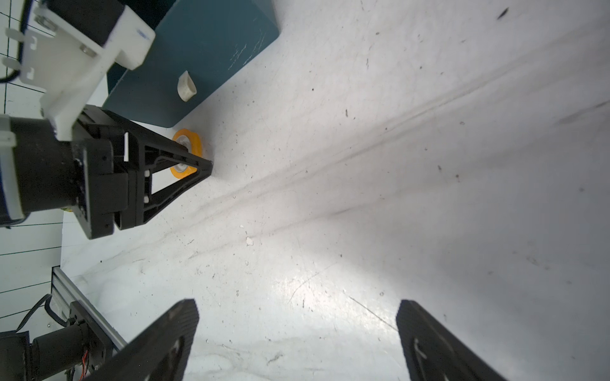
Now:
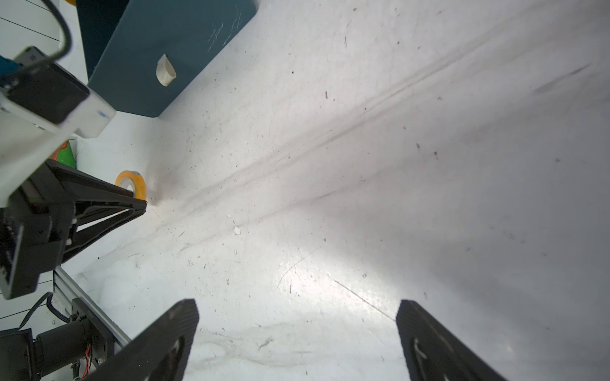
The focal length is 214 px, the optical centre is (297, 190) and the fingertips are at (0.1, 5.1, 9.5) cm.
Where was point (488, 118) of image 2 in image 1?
[510, 144]
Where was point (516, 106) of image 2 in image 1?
[539, 135]
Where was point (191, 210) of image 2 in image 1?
[202, 218]
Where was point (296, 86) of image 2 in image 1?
[316, 103]
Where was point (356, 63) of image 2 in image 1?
[377, 84]
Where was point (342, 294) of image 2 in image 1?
[358, 312]
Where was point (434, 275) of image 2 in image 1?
[453, 295]
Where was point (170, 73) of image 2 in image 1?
[191, 89]
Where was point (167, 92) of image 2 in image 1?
[186, 105]
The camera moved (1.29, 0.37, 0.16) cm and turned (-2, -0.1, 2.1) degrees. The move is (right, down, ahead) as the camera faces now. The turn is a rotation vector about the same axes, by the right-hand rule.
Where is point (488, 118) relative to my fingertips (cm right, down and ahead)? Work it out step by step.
Same point in image 1: (510, 144)
Lens distortion: small
Without the rotation = (510, 144) rotated by (2, 0.1, -2.1) degrees = (511, 128)
Disparity in x = 511 − 488 = 23 px
Pixels from centre = 511 − 297 = 214 px
Depth = (focal length × move right − pixels from centre × move ahead) / disparity = (214 × 1.29 − 214 × 0.16) / 23 = (276.06 − 34.24) / 23 = 241.82 / 23 = 10.5 cm
Right of the camera ≈ 9.4 cm
Down from the camera ≈ -3.3 cm
Offset = (right, down, depth) − fingertips = (9.4, -3.3, 10.5) − (0.1, 5.1, 9.5) = (9.3, -8.4, 1.0) cm
Is that point where the fingertips would close? no
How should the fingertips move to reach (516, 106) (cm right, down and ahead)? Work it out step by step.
Same point in image 1: (539, 135)
Lens distortion: small
Without the rotation = (539, 135) rotated by (2, 0.1, -2.1) degrees = (540, 118)
Disparity in x = 540 − 516 = 24 px
Pixels from centre = 540 − 297 = 243 px
Depth = (focal length × move right − pixels from centre × move ahead) / disparity = (214 × 1.29 − 243 × 0.16) / 24 = (276.06 − 38.88) / 24 = 237.18 / 24 = 9.9 cm
Right of the camera ≈ 10.1 cm
Down from the camera ≈ -3.6 cm
Offset = (right, down, depth) − fingertips = (10.1, -3.6, 9.9) − (0.1, 5.1, 9.5) = (10.0, -8.7, 0.4) cm
Is that point where the fingertips would close? no
